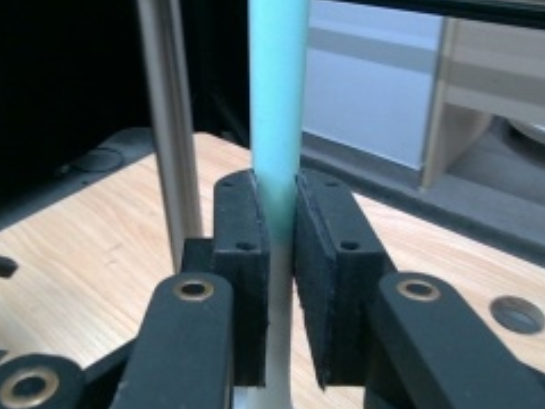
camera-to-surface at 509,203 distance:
1.644 m.
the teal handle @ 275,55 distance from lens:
0.086 m.
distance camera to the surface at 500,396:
0.053 m.
